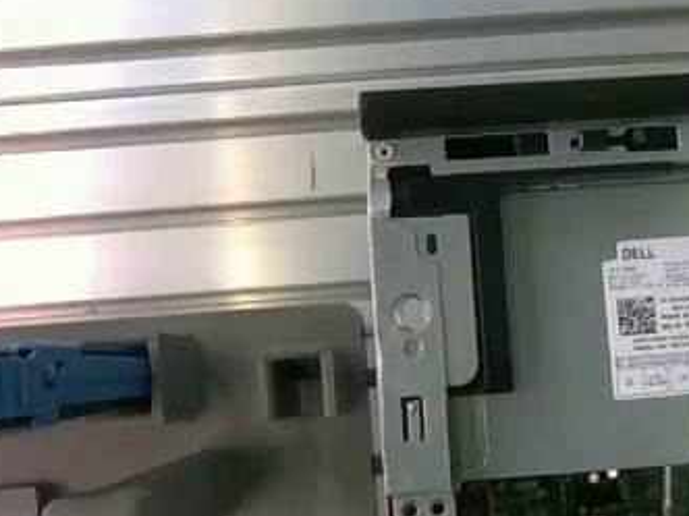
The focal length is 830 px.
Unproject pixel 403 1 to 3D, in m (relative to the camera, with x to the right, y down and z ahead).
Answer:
(0.029, -0.120, 0.395)

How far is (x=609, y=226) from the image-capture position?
216mm

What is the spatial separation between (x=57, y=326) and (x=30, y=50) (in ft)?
0.43

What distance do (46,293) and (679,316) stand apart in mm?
290

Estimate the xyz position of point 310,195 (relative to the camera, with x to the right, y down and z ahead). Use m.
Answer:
(-0.015, -0.028, 0.388)

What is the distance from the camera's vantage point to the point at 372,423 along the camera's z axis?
1.219 ft

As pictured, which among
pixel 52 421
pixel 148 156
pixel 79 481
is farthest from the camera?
pixel 148 156

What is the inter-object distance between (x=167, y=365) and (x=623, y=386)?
0.20 m

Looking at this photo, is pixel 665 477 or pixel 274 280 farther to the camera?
pixel 274 280

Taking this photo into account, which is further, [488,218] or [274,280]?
[274,280]

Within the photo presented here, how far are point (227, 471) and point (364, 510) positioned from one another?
0.06 metres

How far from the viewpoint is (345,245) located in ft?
1.26

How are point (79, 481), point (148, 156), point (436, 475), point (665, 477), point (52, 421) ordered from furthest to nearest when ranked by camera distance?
point (148, 156) > point (79, 481) > point (665, 477) > point (52, 421) > point (436, 475)

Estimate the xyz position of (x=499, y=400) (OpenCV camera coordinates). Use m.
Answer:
(0.041, 0.038, 0.213)

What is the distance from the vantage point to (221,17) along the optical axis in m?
0.40

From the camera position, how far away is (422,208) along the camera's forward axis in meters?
0.21

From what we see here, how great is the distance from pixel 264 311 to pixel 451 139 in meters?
0.18

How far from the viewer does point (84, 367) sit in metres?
0.28

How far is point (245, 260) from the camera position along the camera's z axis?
15.26 inches

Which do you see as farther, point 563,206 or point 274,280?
point 274,280

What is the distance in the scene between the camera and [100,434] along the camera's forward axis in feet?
1.23

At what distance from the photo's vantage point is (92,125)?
403 millimetres

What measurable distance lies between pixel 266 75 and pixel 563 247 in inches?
8.64
